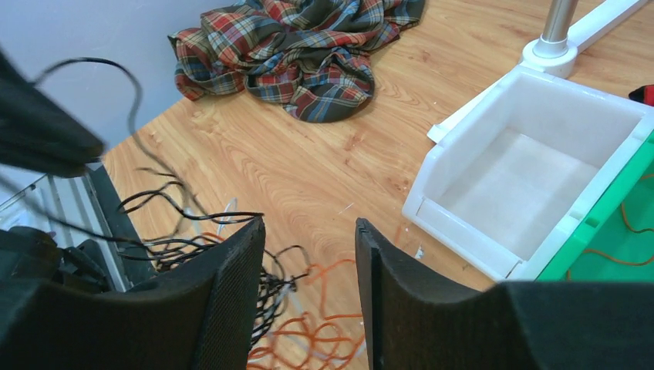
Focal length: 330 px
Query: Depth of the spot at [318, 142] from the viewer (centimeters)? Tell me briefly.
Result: The estimated depth of the spot at [318, 142] from the camera is 44.0 cm.
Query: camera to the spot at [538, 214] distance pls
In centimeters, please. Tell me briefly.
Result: The depth of the spot at [538, 214] is 31.4 cm.
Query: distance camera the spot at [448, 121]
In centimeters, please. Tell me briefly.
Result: Seen from the camera, the spot at [448, 121] lies at a depth of 38.2 cm.
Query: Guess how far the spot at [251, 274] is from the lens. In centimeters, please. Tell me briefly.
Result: The range from the camera to the spot at [251, 274] is 12.1 cm.
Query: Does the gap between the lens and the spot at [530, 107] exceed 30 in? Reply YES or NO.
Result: NO.
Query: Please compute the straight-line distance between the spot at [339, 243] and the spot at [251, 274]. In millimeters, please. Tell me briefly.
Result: Measured point to point, the spot at [339, 243] and the spot at [251, 274] are 237 mm apart.
